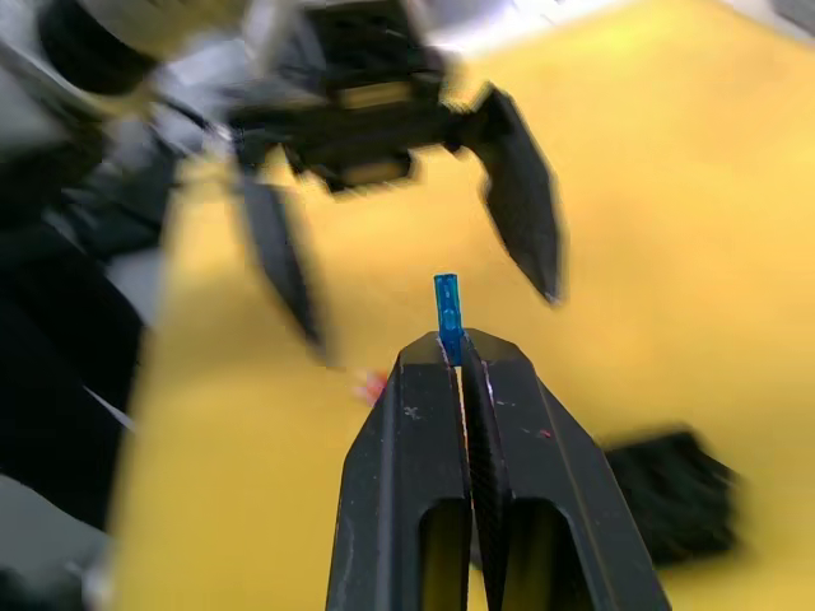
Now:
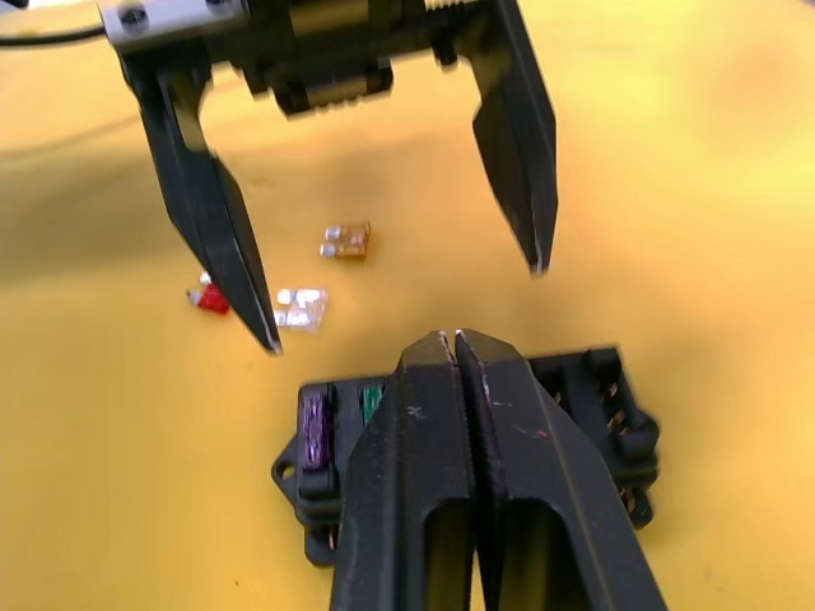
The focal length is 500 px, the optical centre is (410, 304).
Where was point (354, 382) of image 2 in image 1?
hidden
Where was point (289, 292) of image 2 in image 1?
hidden
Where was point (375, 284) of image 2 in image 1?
hidden
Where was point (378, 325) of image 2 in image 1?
hidden
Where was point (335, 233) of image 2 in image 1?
hidden
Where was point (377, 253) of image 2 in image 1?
hidden
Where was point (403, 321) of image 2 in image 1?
hidden
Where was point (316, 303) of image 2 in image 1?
hidden
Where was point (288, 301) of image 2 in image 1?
hidden
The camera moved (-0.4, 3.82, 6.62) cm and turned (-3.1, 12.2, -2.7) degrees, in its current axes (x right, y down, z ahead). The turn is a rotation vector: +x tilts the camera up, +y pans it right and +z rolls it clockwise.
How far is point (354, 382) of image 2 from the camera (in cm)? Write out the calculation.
Match in image 1: hidden, so can't triangulate
Estimated depth ≈ 14.1 cm
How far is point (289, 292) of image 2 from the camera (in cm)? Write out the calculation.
Match in image 1: hidden, so can't triangulate
Estimated depth ≈ 18.2 cm
